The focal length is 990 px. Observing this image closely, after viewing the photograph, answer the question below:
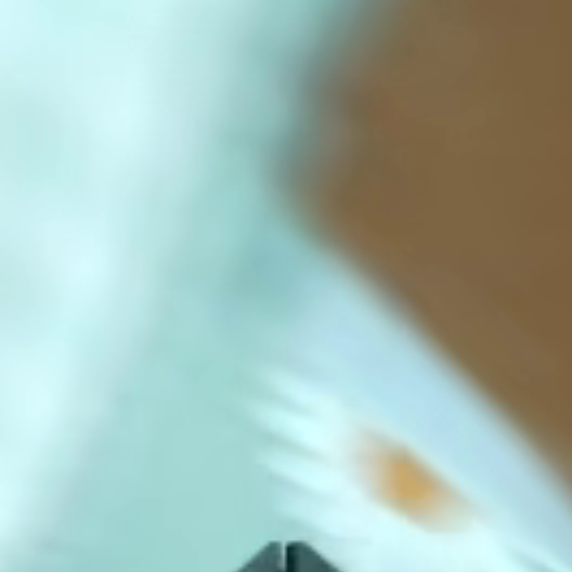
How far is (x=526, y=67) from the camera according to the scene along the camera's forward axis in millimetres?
380

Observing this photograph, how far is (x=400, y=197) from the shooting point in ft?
1.332

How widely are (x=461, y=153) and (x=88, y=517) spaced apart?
26.6cm

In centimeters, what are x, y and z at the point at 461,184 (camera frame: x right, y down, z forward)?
(6.9, -4.0, 39.6)

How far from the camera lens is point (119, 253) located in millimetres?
456

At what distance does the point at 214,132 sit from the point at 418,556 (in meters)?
0.206

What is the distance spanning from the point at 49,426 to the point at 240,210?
159mm

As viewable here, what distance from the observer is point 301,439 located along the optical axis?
446mm

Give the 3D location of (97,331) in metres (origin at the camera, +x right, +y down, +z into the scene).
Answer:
(-0.090, 0.022, 0.472)

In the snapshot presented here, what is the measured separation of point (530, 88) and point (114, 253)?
0.195 m

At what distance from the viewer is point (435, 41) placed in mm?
391

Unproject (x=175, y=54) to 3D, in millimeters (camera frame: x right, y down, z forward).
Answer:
(-46, -97, 426)

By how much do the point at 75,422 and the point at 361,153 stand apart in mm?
200

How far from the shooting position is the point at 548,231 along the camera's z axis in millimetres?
387

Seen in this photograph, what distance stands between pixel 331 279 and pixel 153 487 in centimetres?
14.5

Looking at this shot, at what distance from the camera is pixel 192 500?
476 millimetres

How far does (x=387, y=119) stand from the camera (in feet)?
1.319

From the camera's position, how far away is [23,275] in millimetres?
476
